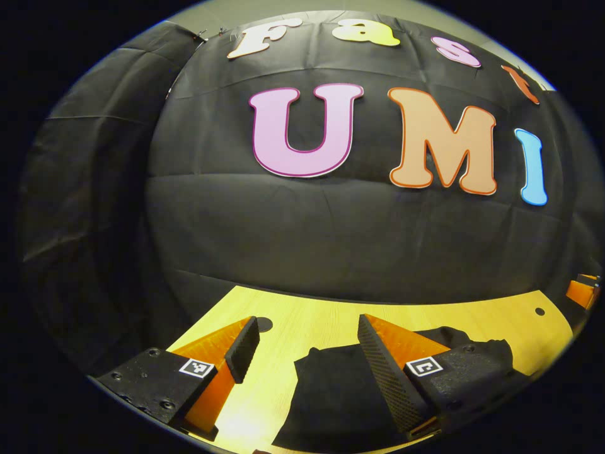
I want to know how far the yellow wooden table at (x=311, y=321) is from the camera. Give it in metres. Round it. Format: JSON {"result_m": 0.40}
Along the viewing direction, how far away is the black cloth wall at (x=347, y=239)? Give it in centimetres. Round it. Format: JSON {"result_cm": 47}
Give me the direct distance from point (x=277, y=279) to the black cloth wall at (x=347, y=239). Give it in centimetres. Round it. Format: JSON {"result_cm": 23}
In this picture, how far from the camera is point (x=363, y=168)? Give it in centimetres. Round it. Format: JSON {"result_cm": 42}
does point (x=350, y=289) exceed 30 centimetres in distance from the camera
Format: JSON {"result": true}
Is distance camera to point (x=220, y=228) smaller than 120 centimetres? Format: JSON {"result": true}
